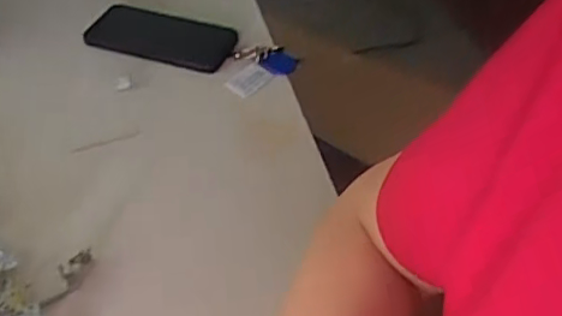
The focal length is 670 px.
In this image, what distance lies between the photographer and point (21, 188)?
82.2 cm

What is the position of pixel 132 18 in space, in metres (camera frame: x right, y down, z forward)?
(-0.174, -0.164, 0.784)

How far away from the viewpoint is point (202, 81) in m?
0.691

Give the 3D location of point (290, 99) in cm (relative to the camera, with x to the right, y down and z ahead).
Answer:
(1.1, -7.1, 80.5)

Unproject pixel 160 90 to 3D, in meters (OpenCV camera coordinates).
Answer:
(-0.132, -0.074, 0.731)

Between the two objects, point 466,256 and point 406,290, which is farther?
point 406,290

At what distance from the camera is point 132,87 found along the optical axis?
2.371 ft

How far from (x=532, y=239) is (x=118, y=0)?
2.350 ft

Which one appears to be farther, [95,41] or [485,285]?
[95,41]

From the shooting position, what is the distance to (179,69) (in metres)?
0.716

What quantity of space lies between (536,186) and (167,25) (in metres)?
0.573

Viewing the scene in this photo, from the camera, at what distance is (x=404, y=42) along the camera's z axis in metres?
2.225

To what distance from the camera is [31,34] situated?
75.4 cm

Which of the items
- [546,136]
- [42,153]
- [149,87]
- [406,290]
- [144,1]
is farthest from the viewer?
[144,1]

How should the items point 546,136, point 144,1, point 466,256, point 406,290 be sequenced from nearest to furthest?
point 546,136, point 466,256, point 406,290, point 144,1

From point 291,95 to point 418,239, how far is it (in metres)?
0.453

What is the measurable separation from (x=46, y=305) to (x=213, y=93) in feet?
0.923

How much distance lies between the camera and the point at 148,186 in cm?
62.8

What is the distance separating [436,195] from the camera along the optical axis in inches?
14.30

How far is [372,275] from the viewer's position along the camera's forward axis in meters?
0.427

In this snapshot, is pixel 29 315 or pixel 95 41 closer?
pixel 29 315

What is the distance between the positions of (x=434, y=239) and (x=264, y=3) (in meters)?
2.131
